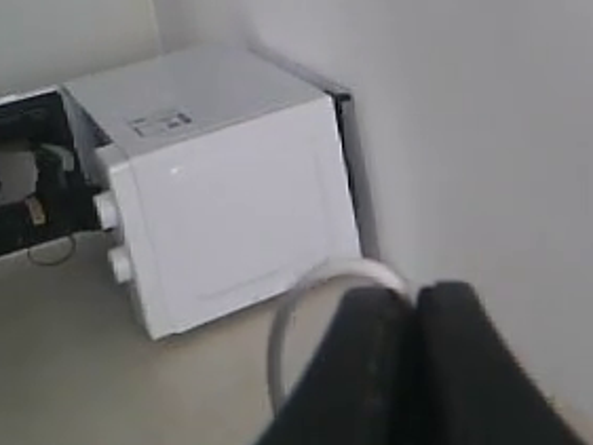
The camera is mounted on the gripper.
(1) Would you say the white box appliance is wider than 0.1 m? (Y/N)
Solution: Y
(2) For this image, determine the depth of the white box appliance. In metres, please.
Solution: The estimated depth of the white box appliance from the camera is 1.29 m.
